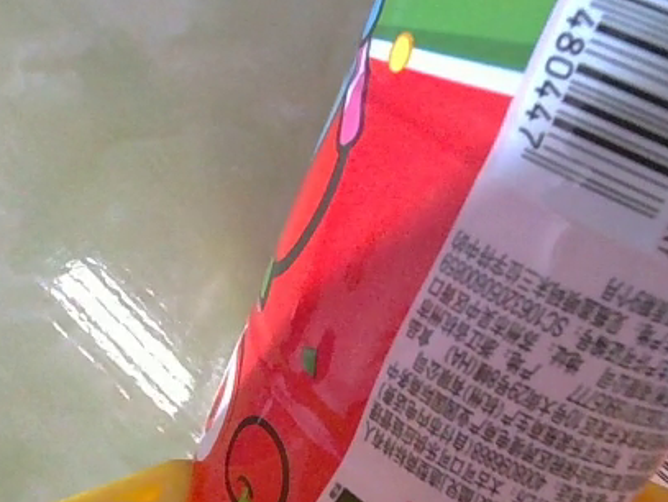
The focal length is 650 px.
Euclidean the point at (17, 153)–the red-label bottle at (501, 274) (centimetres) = 11.7
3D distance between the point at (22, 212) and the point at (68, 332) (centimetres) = 2.8
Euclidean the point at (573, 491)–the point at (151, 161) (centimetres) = 10.9
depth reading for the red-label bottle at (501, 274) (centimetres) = 5.4
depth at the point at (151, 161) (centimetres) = 13.8
